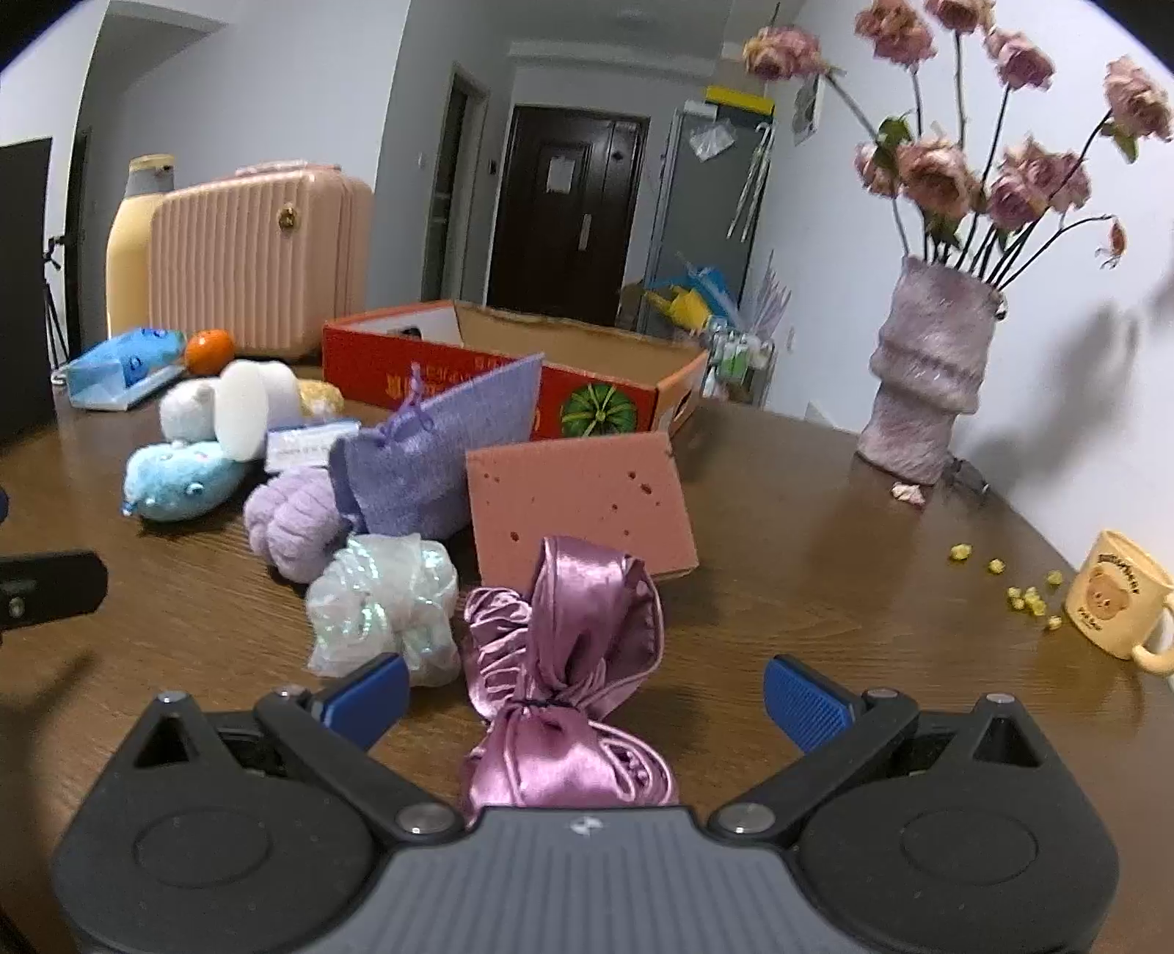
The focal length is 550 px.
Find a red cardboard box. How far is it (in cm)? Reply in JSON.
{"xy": [605, 402], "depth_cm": 38.8}
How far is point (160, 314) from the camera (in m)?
0.524
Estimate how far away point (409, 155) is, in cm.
246.5
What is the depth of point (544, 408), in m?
0.407
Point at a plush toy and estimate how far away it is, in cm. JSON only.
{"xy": [169, 485], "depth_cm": 24.4}
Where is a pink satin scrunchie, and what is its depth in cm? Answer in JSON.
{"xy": [552, 664], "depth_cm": 15.9}
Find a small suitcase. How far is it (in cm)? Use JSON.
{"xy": [258, 253], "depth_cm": 49.1}
